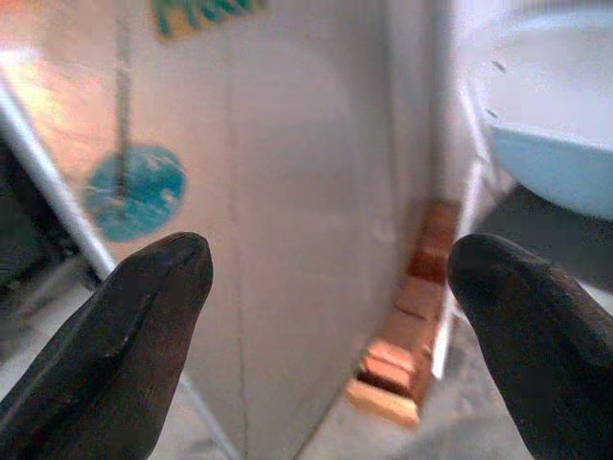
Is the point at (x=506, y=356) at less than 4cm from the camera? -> No.
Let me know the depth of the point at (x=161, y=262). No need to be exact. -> Its depth is about 8cm.
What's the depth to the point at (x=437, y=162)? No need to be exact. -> 89cm.
